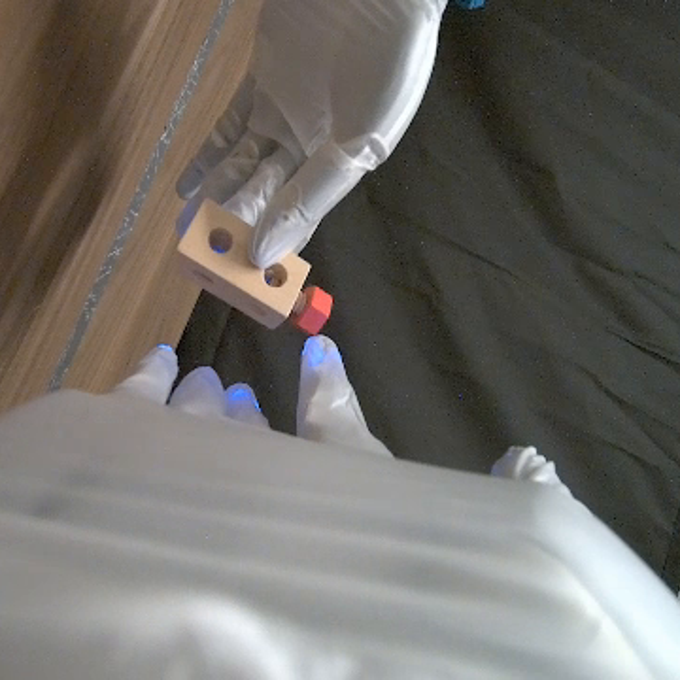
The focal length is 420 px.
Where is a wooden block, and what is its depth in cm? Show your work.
Location: (214, 244)
Endpoints: (188, 232), (296, 302)
Apparent size = sqrt((296 - 188)^2 + (302 - 232)^2) = 129 px
True size: about 6.0 cm
Distance = focal length * true size / apparent size = 420 * 6.0 / 129 = 19.5 cm
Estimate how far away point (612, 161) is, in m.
0.692
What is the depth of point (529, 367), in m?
0.649
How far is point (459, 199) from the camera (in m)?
0.676
